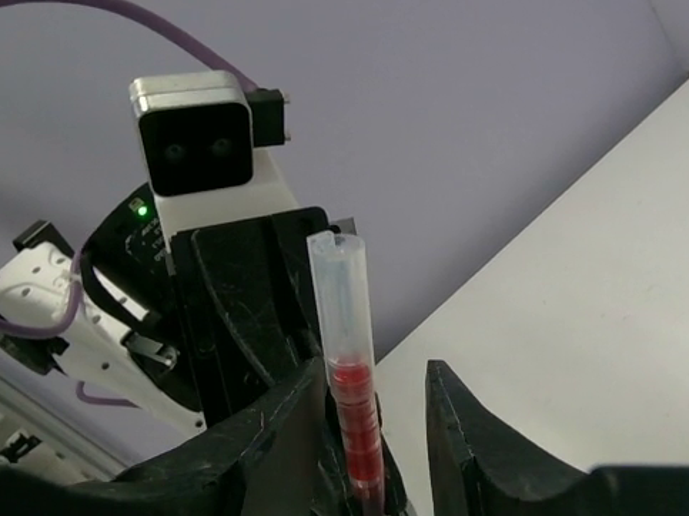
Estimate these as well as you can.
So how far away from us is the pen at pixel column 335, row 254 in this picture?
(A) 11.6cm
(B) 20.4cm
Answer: (A)
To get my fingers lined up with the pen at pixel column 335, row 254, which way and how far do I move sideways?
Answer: Left by 0.6cm.
